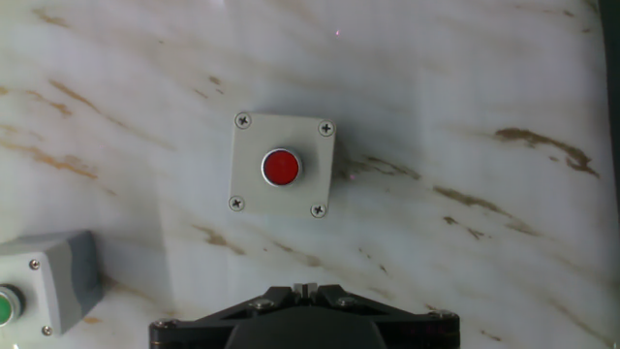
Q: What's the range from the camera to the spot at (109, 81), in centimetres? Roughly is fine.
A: 39 cm.
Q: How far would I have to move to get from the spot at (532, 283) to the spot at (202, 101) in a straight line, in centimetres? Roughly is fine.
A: 35 cm.
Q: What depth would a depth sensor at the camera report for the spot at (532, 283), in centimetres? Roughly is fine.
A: 42 cm.
